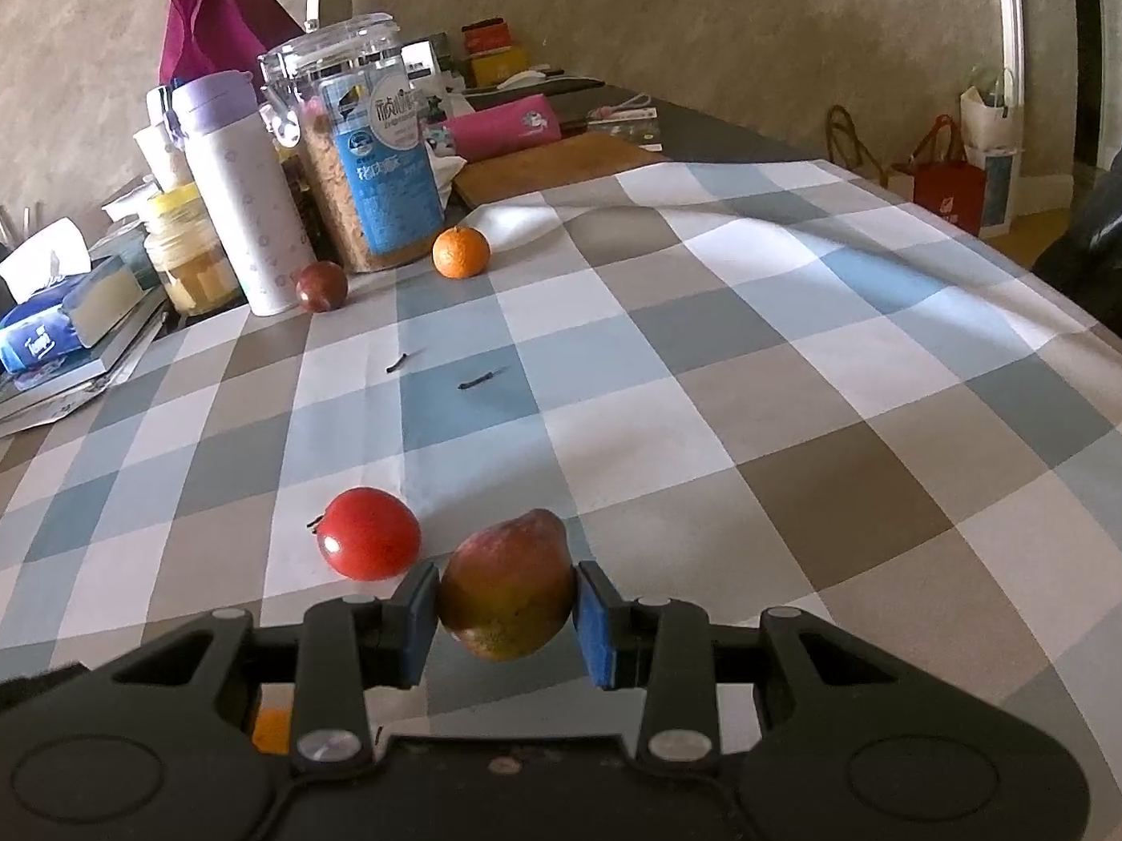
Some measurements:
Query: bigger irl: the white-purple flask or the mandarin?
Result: The white-purple flask
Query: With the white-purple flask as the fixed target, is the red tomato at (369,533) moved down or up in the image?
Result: Up
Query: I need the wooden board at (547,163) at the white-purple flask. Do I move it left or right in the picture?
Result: Left
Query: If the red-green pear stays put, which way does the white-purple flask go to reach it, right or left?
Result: Right
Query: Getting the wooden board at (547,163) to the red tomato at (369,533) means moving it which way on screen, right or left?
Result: Left
